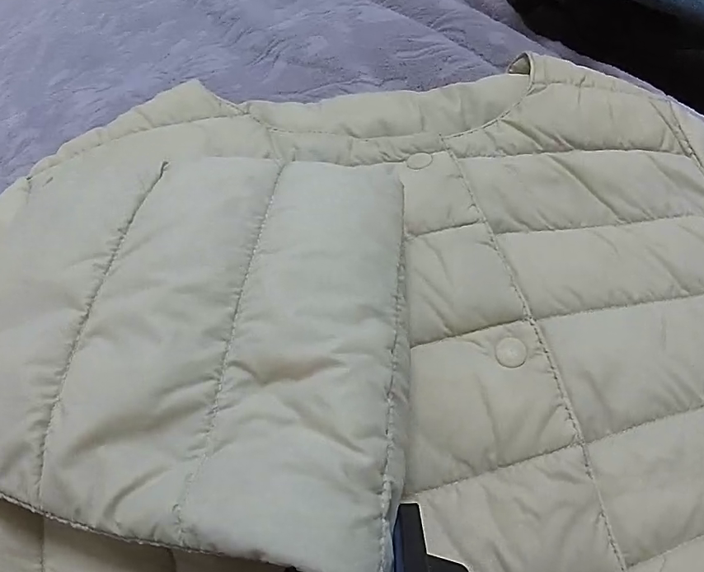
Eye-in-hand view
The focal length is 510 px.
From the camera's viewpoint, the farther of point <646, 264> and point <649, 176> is point <649, 176>.
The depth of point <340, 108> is 22.8 centimetres.
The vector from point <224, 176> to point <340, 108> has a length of 10.1 centimetres.
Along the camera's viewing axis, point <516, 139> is 21.6 centimetres out.
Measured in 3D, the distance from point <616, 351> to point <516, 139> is 10.9 centimetres.
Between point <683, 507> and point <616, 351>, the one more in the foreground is point <683, 507>.
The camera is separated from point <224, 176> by 14.6 centimetres.
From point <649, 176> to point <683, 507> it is 15.6 centimetres.
